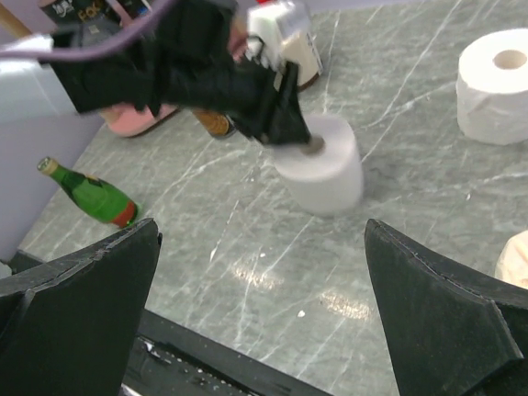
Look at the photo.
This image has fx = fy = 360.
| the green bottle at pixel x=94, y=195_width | 5.7 centimetres |
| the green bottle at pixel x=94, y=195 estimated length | 18.4 centimetres |
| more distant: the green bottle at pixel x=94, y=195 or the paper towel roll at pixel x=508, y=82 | The green bottle |
